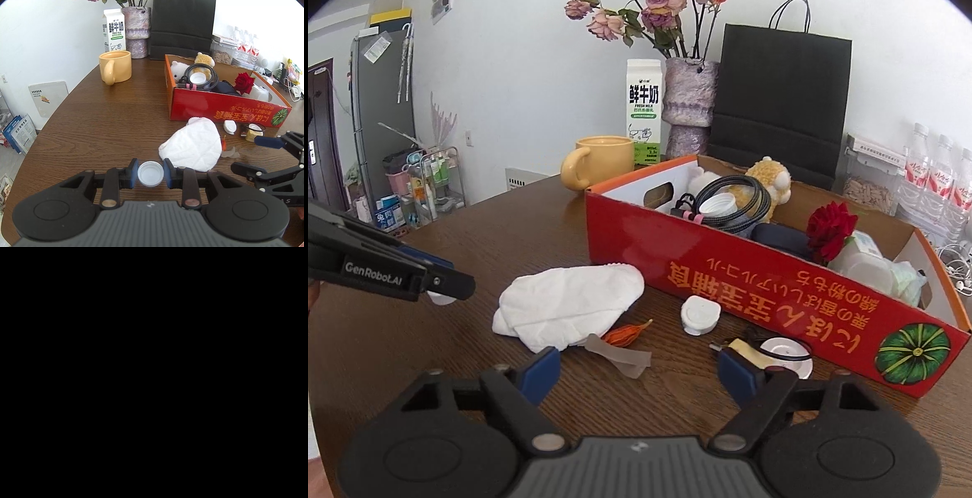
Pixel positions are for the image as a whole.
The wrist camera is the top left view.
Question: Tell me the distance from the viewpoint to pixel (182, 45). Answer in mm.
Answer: I'd estimate 513mm.

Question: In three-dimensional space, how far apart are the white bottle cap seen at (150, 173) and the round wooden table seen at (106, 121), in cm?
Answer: I'd say 16.8cm.

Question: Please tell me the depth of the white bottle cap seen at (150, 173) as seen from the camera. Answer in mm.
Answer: Somewhere near 134mm.

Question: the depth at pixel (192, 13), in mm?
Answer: Pixel (192, 13) sits about 414mm away.

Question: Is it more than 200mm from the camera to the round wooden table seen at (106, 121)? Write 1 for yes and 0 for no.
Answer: 1

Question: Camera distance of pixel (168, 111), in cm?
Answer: Maybe 29.4cm.

